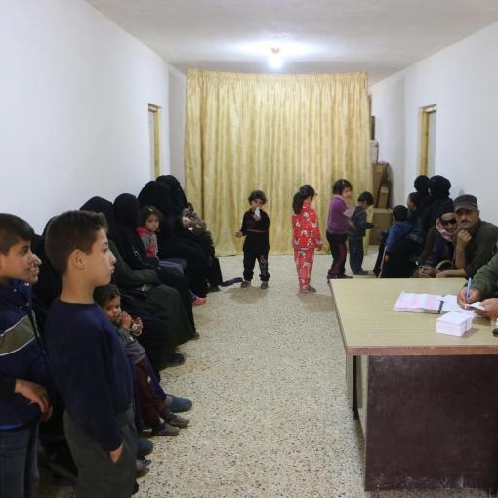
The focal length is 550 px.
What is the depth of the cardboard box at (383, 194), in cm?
822.7
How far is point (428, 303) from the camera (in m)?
2.50
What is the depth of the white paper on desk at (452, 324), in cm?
217.0
